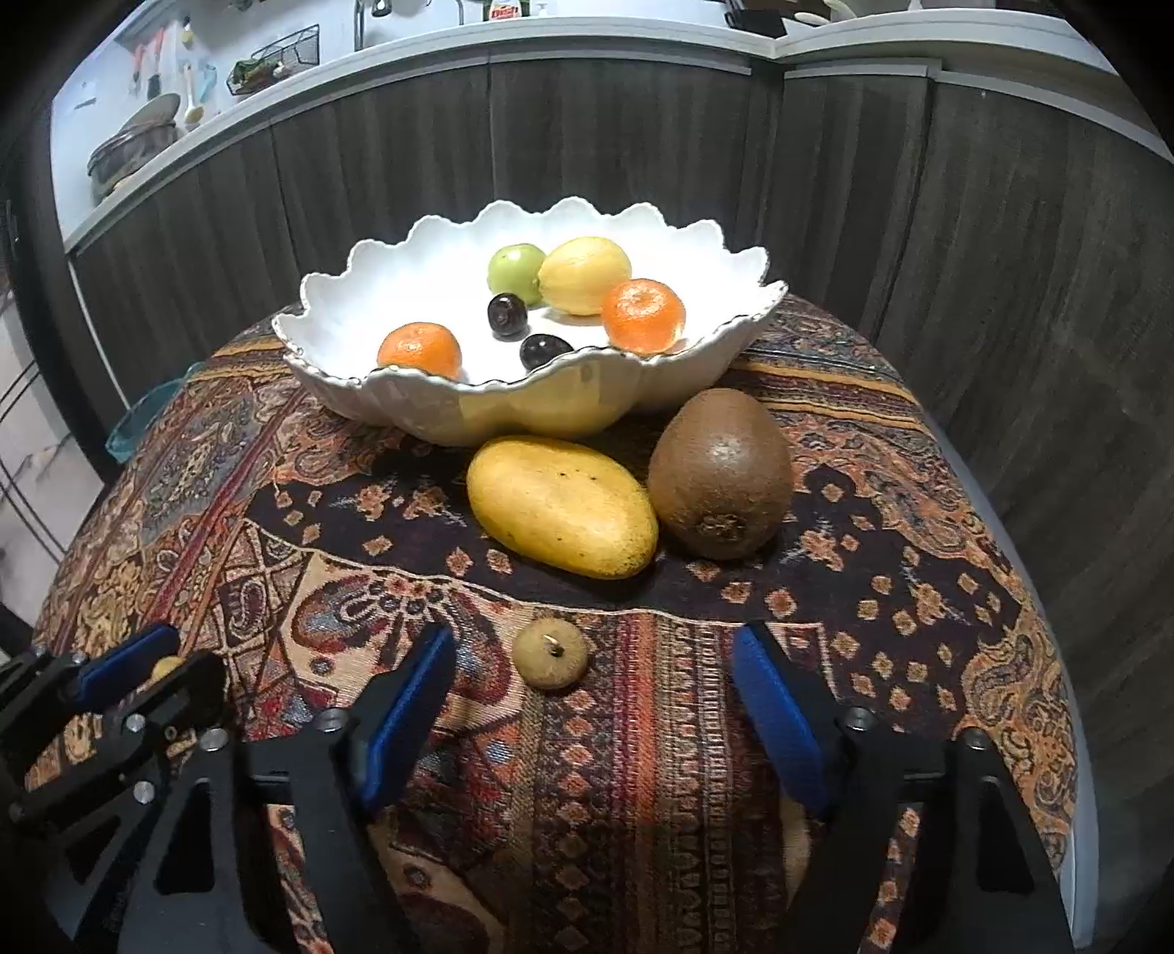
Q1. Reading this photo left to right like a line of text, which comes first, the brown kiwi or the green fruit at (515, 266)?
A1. The green fruit

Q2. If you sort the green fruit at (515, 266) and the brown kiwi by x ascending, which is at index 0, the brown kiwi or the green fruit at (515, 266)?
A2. The green fruit

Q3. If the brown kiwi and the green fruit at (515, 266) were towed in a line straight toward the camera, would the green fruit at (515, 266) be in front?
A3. No

